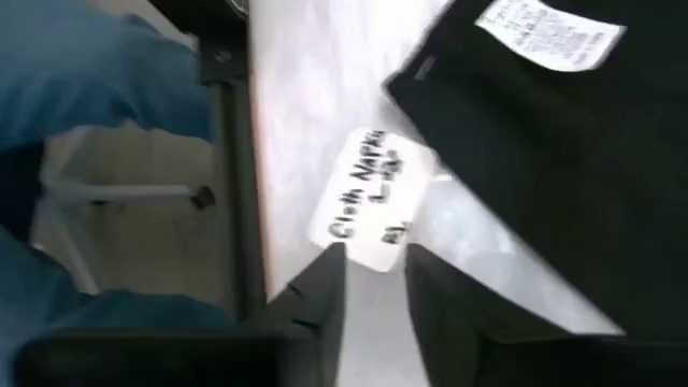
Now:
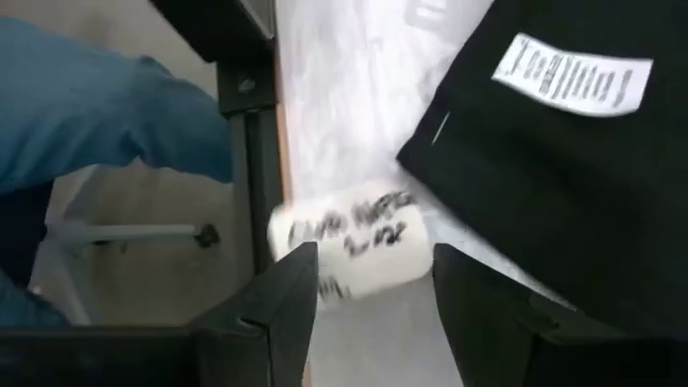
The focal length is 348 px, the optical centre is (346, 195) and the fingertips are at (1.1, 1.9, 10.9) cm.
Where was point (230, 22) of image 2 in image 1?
[203, 0]
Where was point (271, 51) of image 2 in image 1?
[244, 23]
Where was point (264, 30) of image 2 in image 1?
[235, 7]
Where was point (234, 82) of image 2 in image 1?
[211, 52]
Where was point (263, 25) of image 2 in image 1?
[234, 0]
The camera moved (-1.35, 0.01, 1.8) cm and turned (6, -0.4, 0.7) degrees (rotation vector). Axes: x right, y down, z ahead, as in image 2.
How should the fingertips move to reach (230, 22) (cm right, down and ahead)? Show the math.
In image 1: (203, 0)
Lens distortion: small
With the camera's turn undone = (203, 0) rotated by (-6, 0.4, -0.7) degrees = (211, 47)
Disparity in y = 47 - 22 = 25 px
Pixels from centre = 47 - 195 = -148 px
Depth = (focal length × move down - pixels from centre × move ahead) / disparity = (348 × 0.01 - (-148) × 1.8) / 25 = (3.48 - (-266.4)) / 25 = 269.88 / 25 = 10.8 cm
Right of the camera = (x - centre x) × depth / focal length = (230 - 346) × 10.8 / 348 = -3.6 cm
Down from the camera = (y - centre y) × depth / focal length = (22 - 195) × 10.8 / 348 = -5.4 cm
From the fingertips = (right, down, depth) - fingertips = (-3.6, -5.4, 10.8) - (1.1, 1.9, 10.9) = (-4.7, -7.3, -0.1) cm
Would closing now pinch that exact spot? no
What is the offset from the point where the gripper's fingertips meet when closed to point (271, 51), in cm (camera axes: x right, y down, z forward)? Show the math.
In image 1: (244, 23)
Lens distortion: small
With the camera's turn undone = (244, 23) rotated by (-6, 0.4, -0.7) degrees = (249, 68)
Disparity in x = 249 - 271 = -22 px
Pixels from centre = 249 - 346 = -97 px
Depth = (focal length × move right - pixels from centre × move ahead) / disparity = (348 × (-1.35) - (-97) × 1.8) / (-22) = (-469.8 - (-174.6)) / (-22) = -295.2 / (-22) = 13.4 cm
Right of the camera = (x - centre x) × depth / focal length = (271 - 346) × 13.4 / 348 = -2.9 cm
Down from the camera = (y - centre y) × depth / focal length = (51 - 195) × 13.4 / 348 = -5.5 cm
From the fingertips = (right, down, depth) - fingertips = (-2.9, -5.5, 13.4) - (1.1, 1.9, 10.9) = (-4.0, -7.4, 2.5) cm
Would closing now pinch that exact spot? no
